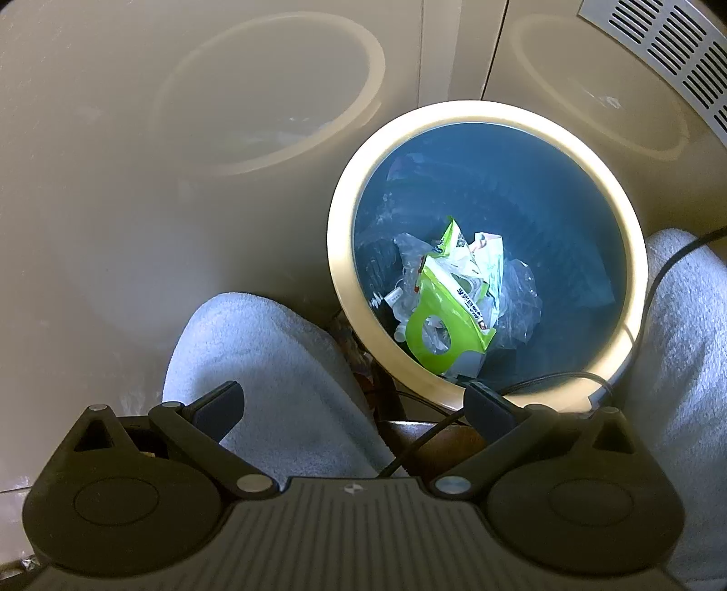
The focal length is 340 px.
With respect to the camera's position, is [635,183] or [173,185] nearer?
[173,185]

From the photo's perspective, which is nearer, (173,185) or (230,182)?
(173,185)

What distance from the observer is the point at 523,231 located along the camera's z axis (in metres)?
0.363

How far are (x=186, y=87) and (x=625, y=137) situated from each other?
12.86 inches

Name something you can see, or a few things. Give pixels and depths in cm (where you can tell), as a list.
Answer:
- black cable (535, 380)
- round bin (338, 253): 21.1 cm

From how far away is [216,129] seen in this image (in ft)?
0.476

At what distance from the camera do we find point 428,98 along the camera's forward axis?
0.989ft

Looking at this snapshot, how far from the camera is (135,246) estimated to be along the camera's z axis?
0.152 meters

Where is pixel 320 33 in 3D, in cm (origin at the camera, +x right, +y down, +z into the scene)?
(-2.0, -15.0, 14.3)

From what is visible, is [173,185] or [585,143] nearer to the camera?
[173,185]

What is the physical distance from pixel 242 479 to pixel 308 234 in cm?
27.0

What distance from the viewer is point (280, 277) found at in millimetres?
320

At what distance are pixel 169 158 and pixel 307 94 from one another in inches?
3.70

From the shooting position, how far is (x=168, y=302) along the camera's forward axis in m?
0.209

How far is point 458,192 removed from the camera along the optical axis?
0.331 metres

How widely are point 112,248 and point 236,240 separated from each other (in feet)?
0.331

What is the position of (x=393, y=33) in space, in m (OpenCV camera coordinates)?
(0.026, -0.194, 0.185)

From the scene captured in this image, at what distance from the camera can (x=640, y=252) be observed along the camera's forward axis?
20.9 centimetres
